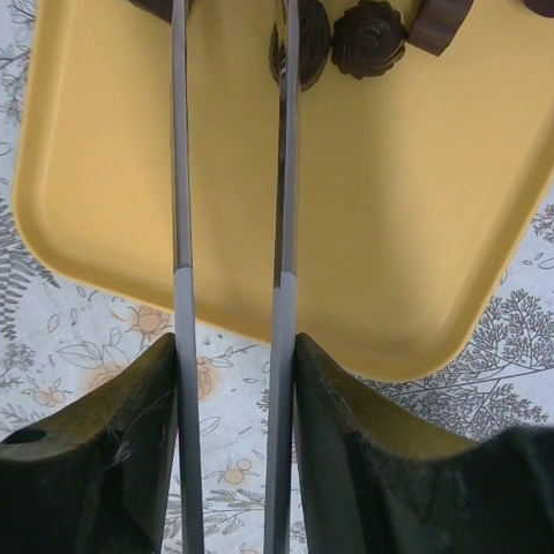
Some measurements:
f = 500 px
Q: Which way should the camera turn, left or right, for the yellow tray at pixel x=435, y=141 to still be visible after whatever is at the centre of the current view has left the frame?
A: Right.
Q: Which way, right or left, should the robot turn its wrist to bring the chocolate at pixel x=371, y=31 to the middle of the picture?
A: Right.
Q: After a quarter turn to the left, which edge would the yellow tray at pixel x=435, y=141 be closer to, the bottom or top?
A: Top.
